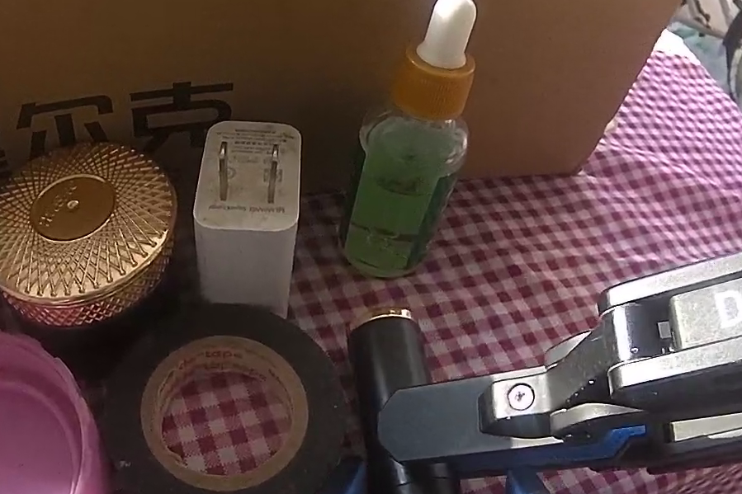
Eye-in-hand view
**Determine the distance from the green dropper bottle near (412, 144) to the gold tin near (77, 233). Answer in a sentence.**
A string stretched from the green dropper bottle near (412, 144) to the gold tin near (77, 233) would measure 8.7 cm.

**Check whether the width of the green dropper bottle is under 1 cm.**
No.

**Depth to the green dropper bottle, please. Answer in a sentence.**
Measured from the camera, the green dropper bottle is 15.6 cm away.

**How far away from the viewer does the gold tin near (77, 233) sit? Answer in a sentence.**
The image puts the gold tin near (77, 233) at a depth of 12.7 cm.

